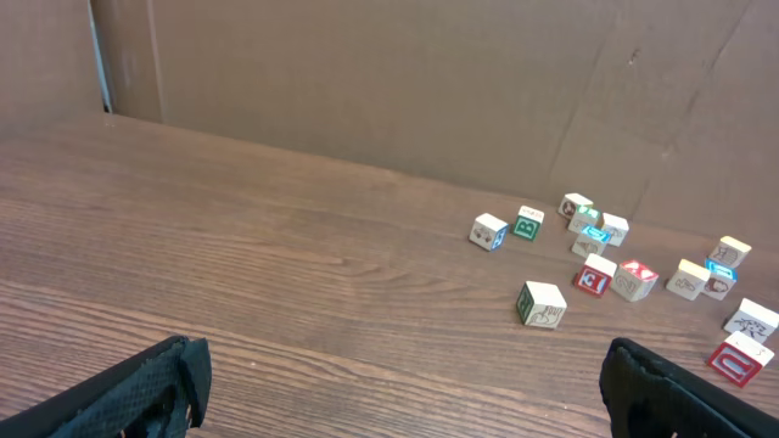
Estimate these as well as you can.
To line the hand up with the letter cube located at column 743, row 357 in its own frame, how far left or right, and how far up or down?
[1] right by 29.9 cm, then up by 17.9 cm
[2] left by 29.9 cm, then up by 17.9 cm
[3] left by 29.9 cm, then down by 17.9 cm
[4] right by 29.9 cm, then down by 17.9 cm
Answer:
4
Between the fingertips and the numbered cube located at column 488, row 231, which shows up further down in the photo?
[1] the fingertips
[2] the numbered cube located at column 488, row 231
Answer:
1
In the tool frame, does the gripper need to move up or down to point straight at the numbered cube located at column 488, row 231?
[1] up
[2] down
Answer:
2
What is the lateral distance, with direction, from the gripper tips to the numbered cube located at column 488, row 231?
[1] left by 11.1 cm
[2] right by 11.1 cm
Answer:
2
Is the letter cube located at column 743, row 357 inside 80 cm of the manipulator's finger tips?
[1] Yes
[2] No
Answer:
1
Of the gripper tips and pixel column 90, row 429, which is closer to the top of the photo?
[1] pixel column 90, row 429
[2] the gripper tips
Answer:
2
